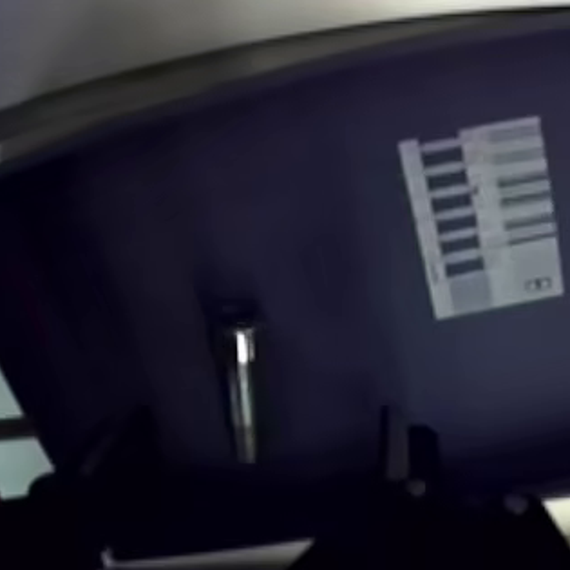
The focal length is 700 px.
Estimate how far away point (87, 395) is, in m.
0.20
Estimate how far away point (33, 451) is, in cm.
22.2
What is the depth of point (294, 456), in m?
0.21
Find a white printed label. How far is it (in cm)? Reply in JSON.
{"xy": [478, 183], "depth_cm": 17.0}
